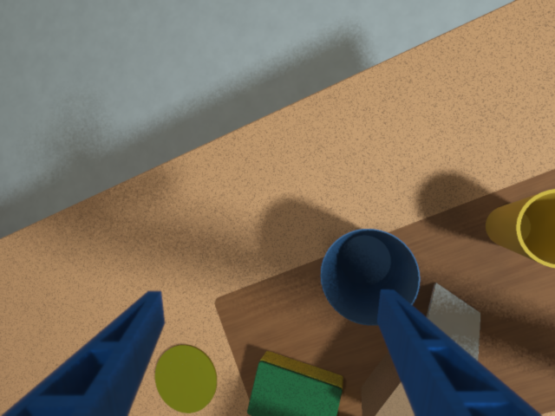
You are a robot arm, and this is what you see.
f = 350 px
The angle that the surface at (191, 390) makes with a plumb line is 90 degrees.
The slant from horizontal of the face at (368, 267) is 0 degrees.
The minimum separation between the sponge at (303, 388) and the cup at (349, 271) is 108mm.
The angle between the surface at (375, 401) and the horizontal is 90 degrees.
